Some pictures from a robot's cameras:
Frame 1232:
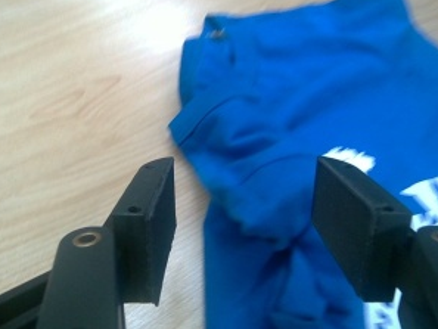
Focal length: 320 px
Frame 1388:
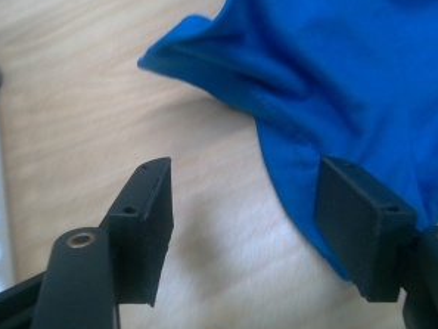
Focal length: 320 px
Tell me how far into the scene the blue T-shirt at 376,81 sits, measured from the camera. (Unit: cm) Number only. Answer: 10.2
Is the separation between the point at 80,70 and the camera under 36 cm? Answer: yes
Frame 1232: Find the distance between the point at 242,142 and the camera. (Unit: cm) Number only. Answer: 17.3
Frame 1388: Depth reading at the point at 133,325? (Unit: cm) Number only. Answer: 10.7
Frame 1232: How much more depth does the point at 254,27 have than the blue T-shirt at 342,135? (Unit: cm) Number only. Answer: 3.3
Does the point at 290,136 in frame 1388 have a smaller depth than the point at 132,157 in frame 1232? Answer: yes
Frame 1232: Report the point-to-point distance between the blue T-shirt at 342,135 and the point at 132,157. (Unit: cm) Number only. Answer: 12.8
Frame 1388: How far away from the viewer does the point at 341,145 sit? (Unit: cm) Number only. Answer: 10.1
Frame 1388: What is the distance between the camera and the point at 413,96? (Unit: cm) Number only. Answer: 10.0
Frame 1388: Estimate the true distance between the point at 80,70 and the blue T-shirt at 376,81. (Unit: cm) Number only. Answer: 13.5
